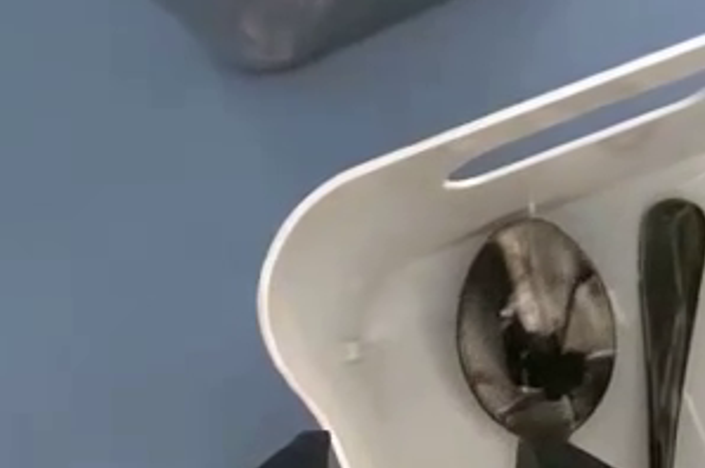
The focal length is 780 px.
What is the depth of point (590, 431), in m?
0.198
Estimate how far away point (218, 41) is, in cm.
20.2
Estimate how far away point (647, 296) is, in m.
0.195
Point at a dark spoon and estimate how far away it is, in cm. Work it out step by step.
Pixel: (538, 346)
Edge pixels: (457, 328), (616, 328)
Size in pixels = 616 - 457 = 159 px
True size ≈ 3.8 cm
Depth = focal length · true size / size in pixels = 780 · 3.8 / 159 = 18.6 cm
